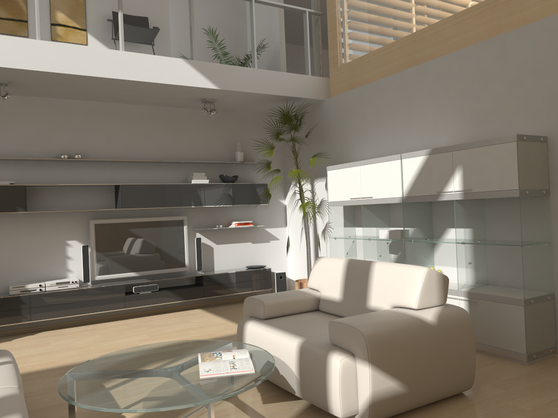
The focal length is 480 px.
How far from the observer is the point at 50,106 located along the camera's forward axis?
571 centimetres

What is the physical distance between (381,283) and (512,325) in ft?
4.04

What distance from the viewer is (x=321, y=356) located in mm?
2817

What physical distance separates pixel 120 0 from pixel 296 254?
4.00m

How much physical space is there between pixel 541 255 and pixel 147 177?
4575 mm

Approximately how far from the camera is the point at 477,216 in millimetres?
4322

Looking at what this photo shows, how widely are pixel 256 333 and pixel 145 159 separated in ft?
11.7

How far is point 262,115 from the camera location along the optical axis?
283 inches

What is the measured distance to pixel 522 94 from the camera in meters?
4.04

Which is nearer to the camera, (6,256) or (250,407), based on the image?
(250,407)

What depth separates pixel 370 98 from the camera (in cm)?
564

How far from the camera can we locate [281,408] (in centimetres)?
305

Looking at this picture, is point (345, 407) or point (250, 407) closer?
point (345, 407)

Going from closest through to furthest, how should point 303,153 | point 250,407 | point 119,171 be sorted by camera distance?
point 250,407 → point 119,171 → point 303,153

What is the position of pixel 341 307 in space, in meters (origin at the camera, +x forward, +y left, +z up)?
(3.62, -0.47, -0.74)

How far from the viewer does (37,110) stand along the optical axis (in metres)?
5.64

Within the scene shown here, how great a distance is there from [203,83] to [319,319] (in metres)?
3.20

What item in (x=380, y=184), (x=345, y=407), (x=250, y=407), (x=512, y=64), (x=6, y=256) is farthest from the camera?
(x=6, y=256)

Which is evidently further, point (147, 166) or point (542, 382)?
point (147, 166)

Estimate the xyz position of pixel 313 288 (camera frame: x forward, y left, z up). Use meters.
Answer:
(4.02, -0.28, -0.66)

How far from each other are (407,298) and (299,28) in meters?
9.20

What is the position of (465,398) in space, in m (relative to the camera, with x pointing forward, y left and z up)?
(3.08, -1.19, -1.21)

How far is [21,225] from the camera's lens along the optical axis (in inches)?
217
